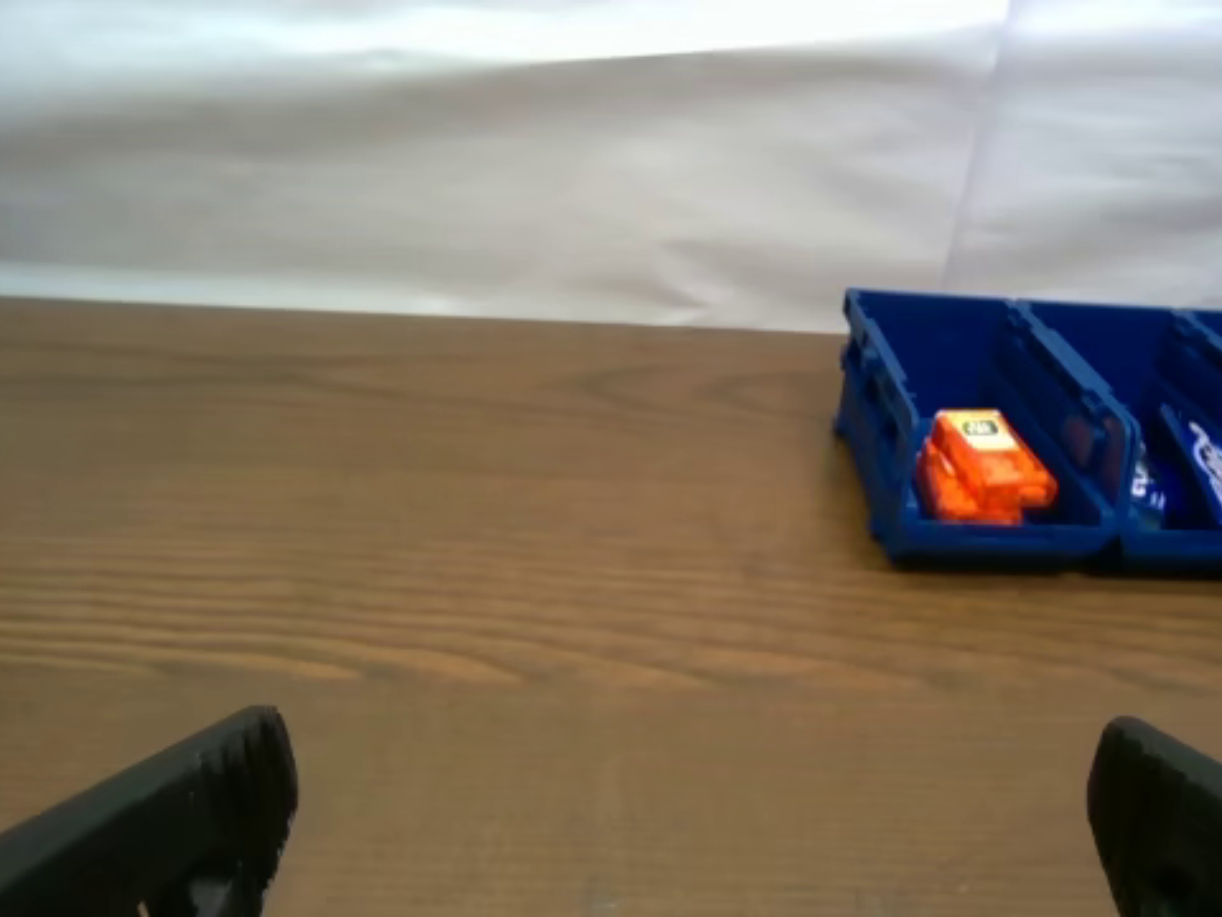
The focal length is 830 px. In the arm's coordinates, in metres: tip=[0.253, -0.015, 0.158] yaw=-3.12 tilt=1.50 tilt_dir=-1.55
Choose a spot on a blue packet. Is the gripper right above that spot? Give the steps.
Blue packet: pixel (1197, 480)
Where the gripper would land: below the picture
Gap right in the picture ≈ 0.243 m
Gap up in the picture ≈ 0.289 m
Picture right, in the arm's axes = (cos(yaw), sin(yaw)) = (cos(-3.12), sin(-3.12)) = (-1.000, -0.022)
Picture up, in the arm's axes = (-sin(yaw), cos(yaw)) = (0.022, -1.000)
Move = gap right × picture right + gap up × picture up = 0.243 × (-1.000, -0.022) + 0.289 × (0.022, -1.000) = (-0.237, -0.294) m
Target = tip + move = (0.253, -0.015) + (-0.237, -0.294) = (0.016, -0.309) m
Distance to move = √((-0.237)² + (-0.294)²) = 0.378 m
Lined up (within 0.02 m)? 0.378 ≥ 0.02, so no
